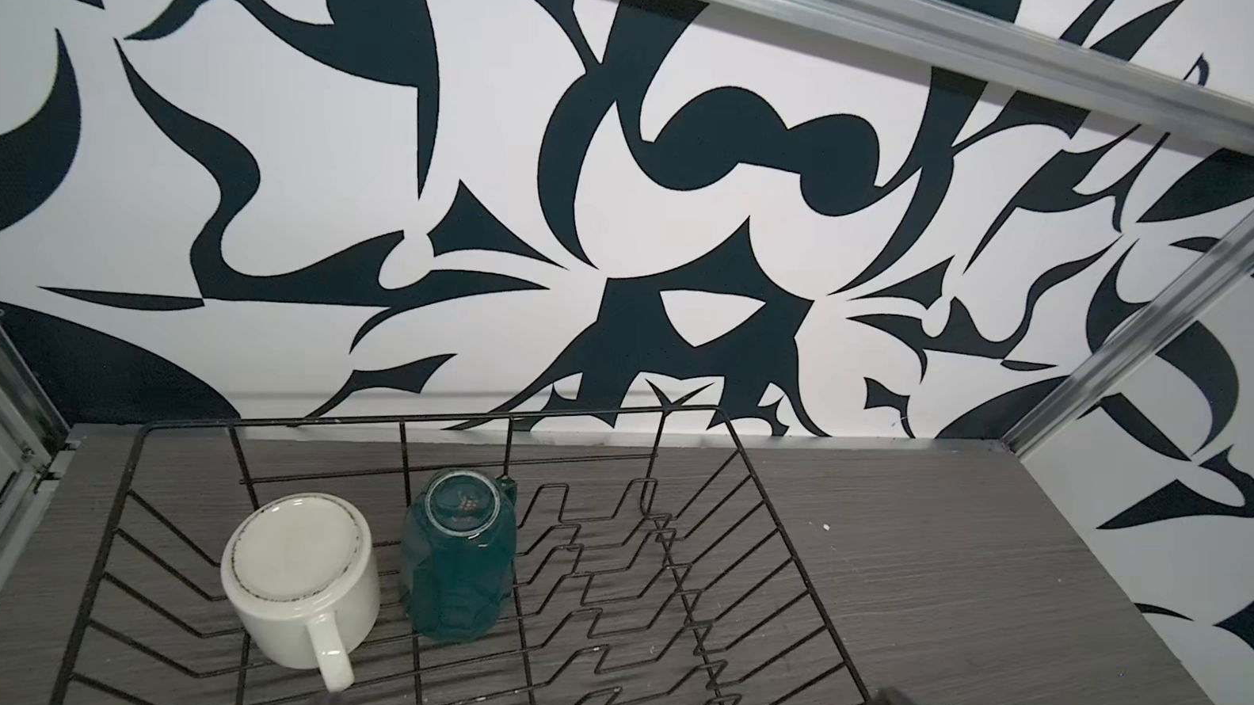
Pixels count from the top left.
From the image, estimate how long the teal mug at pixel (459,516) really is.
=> I make the teal mug at pixel (459,516) about 4.8 inches.
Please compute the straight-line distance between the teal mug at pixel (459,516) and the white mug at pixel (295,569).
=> 4.0 inches
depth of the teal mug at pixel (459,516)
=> I'd say 13.0 inches.
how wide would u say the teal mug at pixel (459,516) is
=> I'd estimate 2.9 inches.
